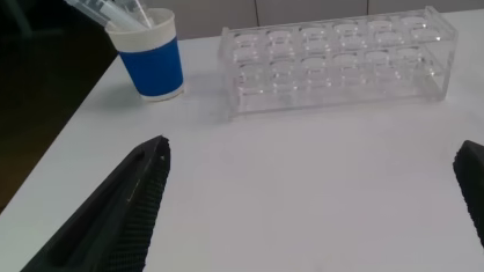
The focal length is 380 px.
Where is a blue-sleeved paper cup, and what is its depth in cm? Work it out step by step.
Pixel: (146, 48)
Edge pixels: (143, 31), (167, 99)
Apparent span = sqrt((167 - 143)^2 + (99 - 31)^2) = 72 px
Real span: about 8.6 cm
Depth = focal length * real span / apparent span = 380 * 8.6 / 72 = 45.4 cm
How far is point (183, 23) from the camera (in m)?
1.202
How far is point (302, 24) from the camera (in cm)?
42.3
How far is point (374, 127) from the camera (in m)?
0.380
